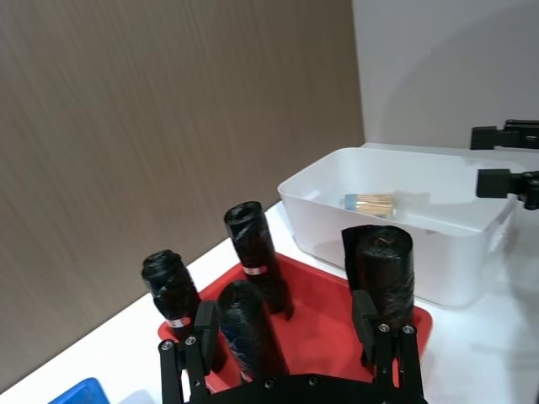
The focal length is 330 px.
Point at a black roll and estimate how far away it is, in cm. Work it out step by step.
Pixel: (246, 222)
Endpoints: (243, 267), (275, 257)
Apparent size = √((275 − 243)² + (267 − 257)²) = 34 px
True size ≈ 4.0 cm
Distance = focal length × true size / apparent size = 330 × 4.0 / 34 = 38.8 cm
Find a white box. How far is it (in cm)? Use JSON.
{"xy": [450, 264], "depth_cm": 35.1}
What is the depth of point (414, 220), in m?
0.568
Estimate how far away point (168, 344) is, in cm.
15.5
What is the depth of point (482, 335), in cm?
34.9
